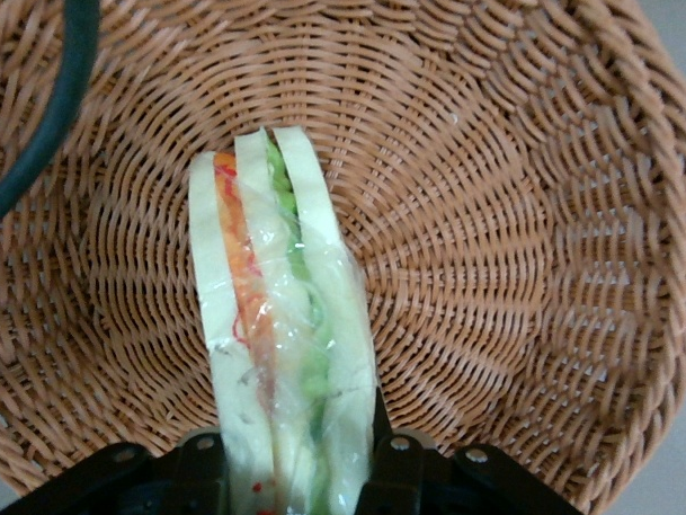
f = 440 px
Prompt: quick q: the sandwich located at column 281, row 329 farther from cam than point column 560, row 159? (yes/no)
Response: no

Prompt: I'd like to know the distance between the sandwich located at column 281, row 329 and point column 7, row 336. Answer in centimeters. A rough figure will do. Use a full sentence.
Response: The distance from the sandwich located at column 281, row 329 to point column 7, row 336 is 14 centimeters.

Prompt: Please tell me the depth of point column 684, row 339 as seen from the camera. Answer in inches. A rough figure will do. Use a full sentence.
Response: From where the picture was taken, point column 684, row 339 is about 6 inches away.

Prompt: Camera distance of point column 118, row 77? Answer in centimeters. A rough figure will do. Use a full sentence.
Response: Point column 118, row 77 is at a depth of 18 centimeters.

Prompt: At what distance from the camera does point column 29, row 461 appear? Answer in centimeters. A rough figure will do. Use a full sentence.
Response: Measured from the camera, point column 29, row 461 is 18 centimeters away.

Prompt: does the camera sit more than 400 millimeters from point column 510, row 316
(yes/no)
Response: no

